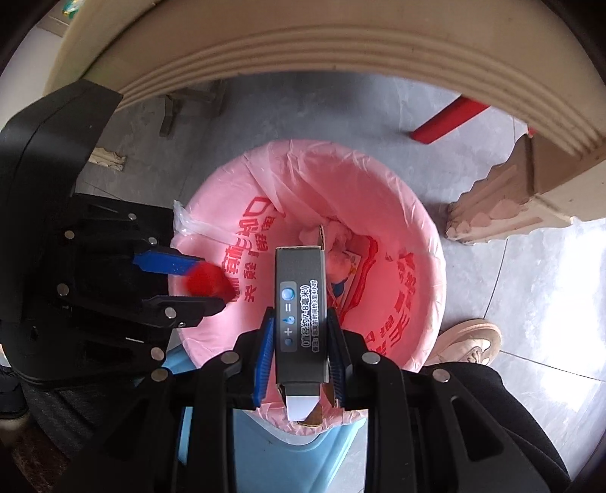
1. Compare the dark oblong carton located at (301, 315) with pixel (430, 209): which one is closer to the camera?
The dark oblong carton located at (301, 315)
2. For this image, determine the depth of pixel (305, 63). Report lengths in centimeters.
9.0 centimeters
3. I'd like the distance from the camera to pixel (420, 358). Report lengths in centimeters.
14.3 centimeters
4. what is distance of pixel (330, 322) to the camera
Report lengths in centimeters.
10.5 centimeters
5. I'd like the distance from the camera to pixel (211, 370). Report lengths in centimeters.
6.8 centimeters
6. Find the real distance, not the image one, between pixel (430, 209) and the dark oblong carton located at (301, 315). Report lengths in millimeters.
384 millimeters
